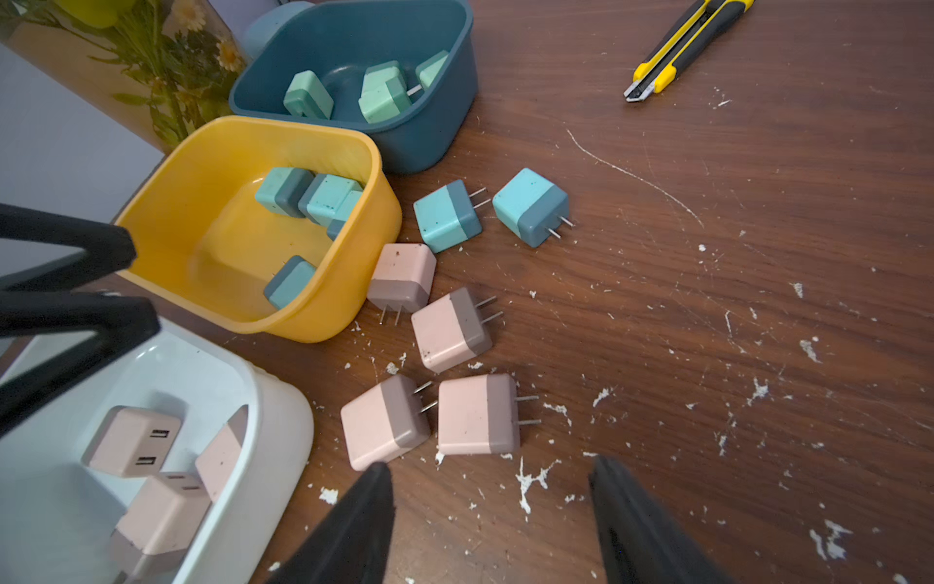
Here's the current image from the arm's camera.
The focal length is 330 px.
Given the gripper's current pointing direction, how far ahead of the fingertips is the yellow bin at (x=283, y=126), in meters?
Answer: 0.26 m
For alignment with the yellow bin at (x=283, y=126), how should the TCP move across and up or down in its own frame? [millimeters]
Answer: Left: 182 mm, then up: 83 mm
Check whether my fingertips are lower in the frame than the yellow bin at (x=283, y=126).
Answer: Yes
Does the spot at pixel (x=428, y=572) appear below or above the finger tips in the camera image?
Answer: Below
